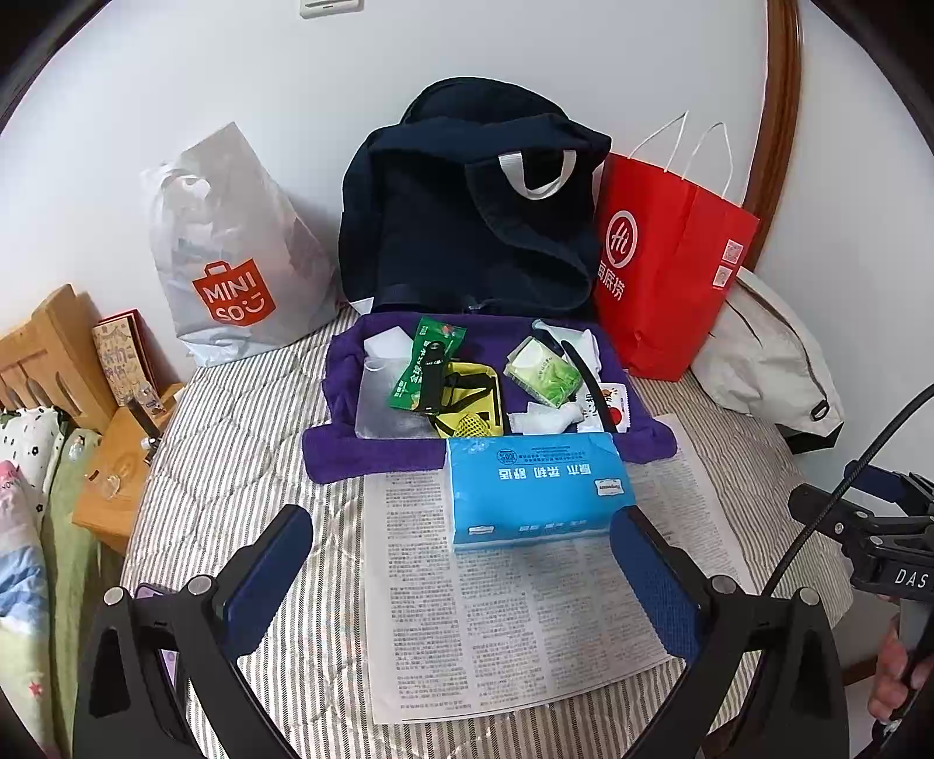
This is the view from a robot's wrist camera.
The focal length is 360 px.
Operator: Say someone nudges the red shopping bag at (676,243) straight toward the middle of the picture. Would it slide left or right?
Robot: Left.
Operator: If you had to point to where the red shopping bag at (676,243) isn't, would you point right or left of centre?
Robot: Left.
